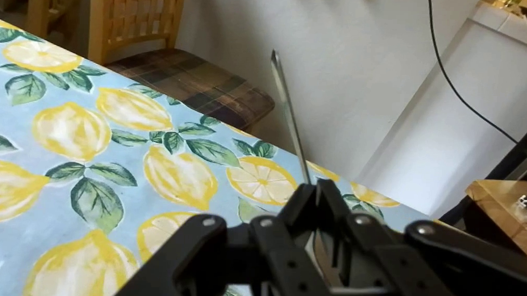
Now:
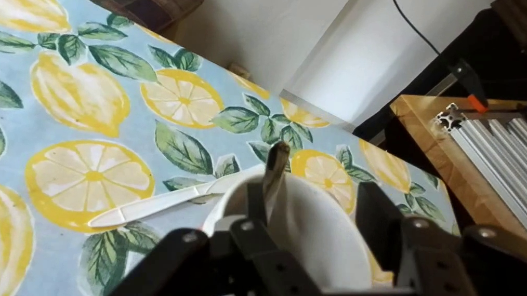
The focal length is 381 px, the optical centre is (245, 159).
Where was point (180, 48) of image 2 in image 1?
[258, 140]
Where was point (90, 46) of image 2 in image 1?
[187, 140]
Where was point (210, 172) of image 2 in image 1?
hidden
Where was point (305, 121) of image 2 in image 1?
[375, 201]
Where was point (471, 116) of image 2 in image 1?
out of view
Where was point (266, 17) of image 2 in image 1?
[333, 117]
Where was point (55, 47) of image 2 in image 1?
[161, 141]
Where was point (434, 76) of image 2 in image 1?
[514, 164]
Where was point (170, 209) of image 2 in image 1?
hidden
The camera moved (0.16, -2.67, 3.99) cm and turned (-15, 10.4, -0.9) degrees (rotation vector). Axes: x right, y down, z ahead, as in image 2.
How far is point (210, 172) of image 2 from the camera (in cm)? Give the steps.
In image 1: hidden, so can't triangulate
Estimated depth ≈ 30.7 cm
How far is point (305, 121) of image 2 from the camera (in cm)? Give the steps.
In image 1: (375, 201)
Lens distortion: small
Without the rotation = (375, 201) rotated by (15, -10.4, 0.9) degrees = (302, 102)
Parallax in y = 102 − 121 = -19 px
Pixels from centre = 102 − 159 = -57 px
Depth = (focal length × move down − pixels from centre × move ahead) ÷ parallax = (381 × (-2.67) − (-57) × 3.99) ÷ (-19) = (-1017.27 − (-227.43)) ÷ (-19) = -789.84 ÷ (-19) = 41.6 cm
